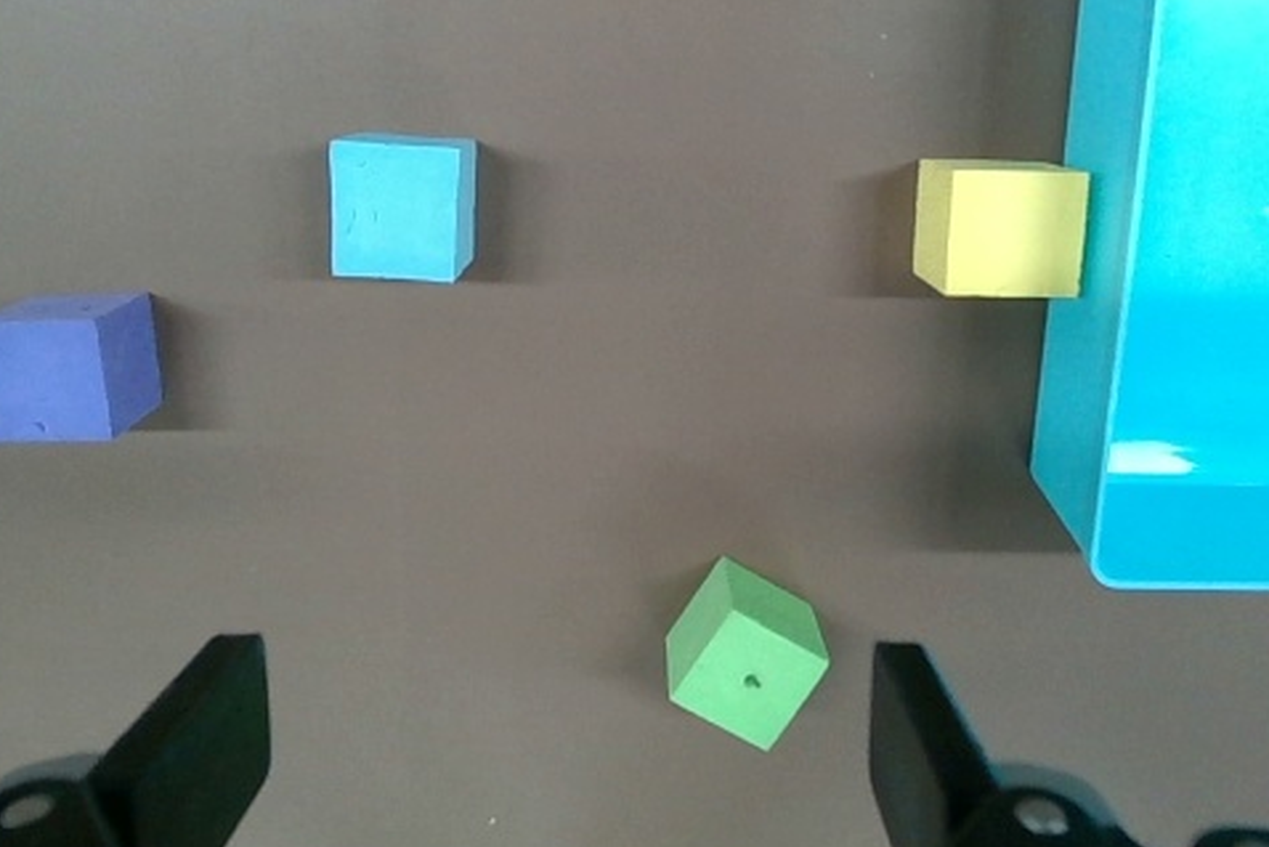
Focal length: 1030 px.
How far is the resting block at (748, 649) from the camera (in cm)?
54.6
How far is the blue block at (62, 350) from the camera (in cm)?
52.2
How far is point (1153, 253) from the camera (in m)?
0.544
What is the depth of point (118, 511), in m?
0.568
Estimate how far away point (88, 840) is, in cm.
10.1
